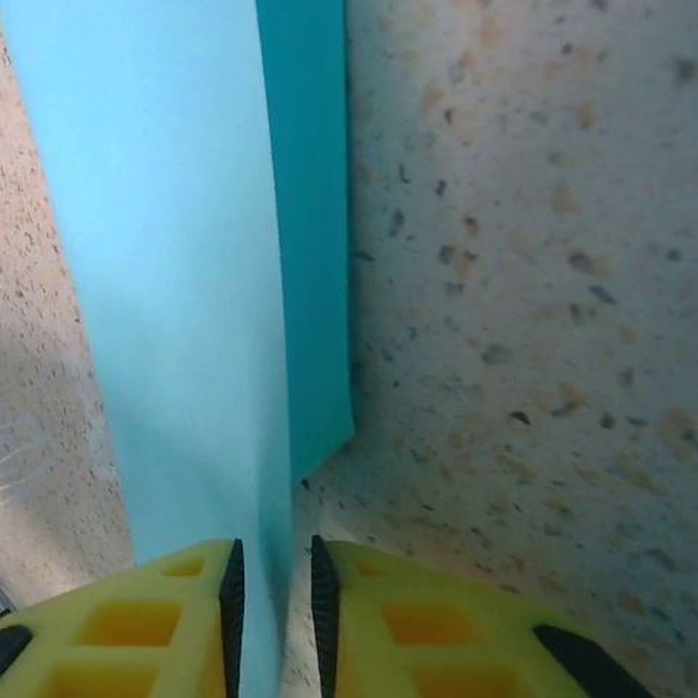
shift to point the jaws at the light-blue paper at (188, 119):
Left by 1 cm; up by 7 cm
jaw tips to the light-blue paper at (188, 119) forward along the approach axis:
2 cm
